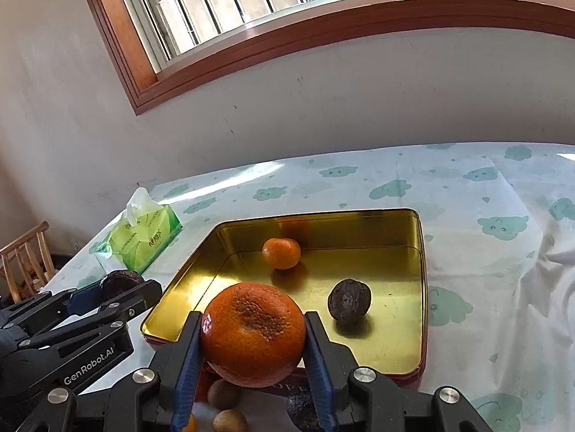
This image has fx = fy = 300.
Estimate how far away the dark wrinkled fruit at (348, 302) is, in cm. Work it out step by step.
Real size ≈ 3.7 cm
Edge pixels: (342, 323), (356, 280)
Apparent size = √((356 - 342)² + (323 - 280)²) = 45 px
Distance = focal length · real size / apparent size = 300 · 3.7 / 45 = 24.7 cm
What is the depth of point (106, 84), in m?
0.835
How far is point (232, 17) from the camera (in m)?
0.734
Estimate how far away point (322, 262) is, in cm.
31.6
